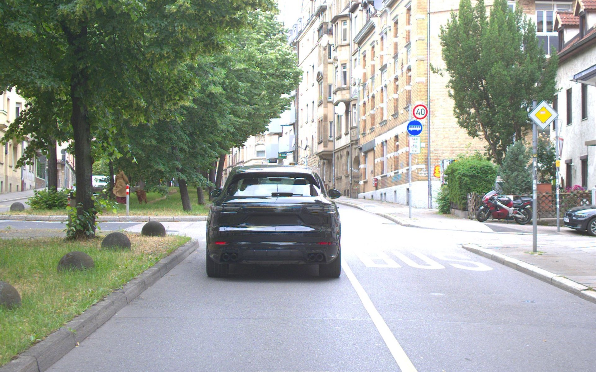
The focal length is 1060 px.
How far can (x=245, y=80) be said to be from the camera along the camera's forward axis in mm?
38299

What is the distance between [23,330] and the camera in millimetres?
8707

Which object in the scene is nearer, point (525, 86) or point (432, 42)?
point (525, 86)

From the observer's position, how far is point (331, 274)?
15071 mm

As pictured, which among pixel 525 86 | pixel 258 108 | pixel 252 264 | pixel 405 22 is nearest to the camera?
pixel 252 264

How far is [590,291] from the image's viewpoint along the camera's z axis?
14.2 metres

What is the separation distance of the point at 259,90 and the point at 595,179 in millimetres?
14230

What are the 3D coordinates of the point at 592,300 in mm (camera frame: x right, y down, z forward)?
(3892, 1551, 13987)

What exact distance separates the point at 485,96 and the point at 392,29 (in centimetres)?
2296

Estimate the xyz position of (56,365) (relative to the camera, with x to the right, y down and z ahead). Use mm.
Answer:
(-1867, 1417, 8269)

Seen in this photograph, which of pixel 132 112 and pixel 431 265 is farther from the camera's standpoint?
pixel 132 112

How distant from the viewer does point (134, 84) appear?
18851mm

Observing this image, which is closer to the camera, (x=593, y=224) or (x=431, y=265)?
(x=431, y=265)

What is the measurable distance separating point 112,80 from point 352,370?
11.7m

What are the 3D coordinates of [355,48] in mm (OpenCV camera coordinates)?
(4325, -9705, 77483)

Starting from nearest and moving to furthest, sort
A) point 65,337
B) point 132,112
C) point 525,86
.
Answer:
1. point 65,337
2. point 132,112
3. point 525,86

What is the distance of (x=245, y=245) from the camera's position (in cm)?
1446

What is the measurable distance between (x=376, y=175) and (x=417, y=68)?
16595 mm

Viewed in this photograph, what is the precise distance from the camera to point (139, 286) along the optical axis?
43.8 feet

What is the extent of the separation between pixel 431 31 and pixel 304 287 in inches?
1585

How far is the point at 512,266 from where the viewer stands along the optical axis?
1933 centimetres

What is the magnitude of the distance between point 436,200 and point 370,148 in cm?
1945

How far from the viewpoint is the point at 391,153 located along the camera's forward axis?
64.3 m
